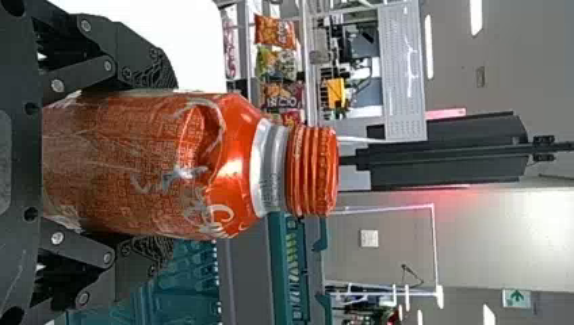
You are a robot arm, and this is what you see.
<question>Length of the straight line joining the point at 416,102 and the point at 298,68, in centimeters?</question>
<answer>63.4cm</answer>
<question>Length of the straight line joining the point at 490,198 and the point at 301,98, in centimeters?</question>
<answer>152.9cm</answer>
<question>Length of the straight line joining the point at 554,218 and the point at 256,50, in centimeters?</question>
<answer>218.4cm</answer>
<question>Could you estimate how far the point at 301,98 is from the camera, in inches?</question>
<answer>60.7in</answer>
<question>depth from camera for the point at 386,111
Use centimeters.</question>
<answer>146.5cm</answer>
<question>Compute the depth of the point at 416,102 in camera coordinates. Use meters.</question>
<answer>1.429m</answer>
